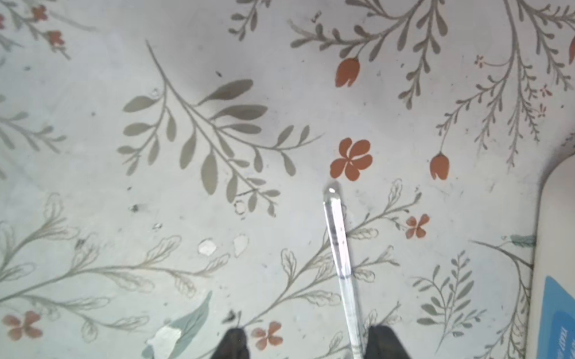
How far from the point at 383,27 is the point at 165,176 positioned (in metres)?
0.086

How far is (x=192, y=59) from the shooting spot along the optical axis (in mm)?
116

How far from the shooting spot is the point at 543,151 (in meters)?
0.162

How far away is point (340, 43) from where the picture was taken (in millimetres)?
122

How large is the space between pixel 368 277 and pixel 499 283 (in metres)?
0.075

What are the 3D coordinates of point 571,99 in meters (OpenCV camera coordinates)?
(0.121, -0.032, 0.153)

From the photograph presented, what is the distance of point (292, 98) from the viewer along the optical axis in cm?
12.8

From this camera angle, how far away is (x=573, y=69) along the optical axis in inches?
5.79

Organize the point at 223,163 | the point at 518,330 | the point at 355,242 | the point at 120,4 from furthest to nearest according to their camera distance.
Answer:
the point at 518,330 > the point at 355,242 > the point at 223,163 > the point at 120,4

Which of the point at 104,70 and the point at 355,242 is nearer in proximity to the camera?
the point at 104,70

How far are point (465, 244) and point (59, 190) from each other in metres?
0.161

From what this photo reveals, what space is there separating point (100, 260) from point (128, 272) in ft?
0.033

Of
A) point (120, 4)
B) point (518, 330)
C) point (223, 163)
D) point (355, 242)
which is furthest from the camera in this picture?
point (518, 330)

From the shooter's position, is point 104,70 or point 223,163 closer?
point 104,70

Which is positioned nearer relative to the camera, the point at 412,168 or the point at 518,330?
the point at 412,168

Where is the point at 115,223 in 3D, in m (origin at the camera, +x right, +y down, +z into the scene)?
(-0.056, 0.012, 0.134)

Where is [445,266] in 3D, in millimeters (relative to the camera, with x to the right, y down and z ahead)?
(73, 37, 179)

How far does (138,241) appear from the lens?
0.139 m

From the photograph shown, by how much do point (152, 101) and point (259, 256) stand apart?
0.067m

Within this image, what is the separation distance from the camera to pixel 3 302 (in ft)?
0.454

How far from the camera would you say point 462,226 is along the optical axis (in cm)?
17.1

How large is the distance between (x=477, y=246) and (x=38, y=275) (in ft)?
0.571

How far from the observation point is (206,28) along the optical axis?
11.3 cm
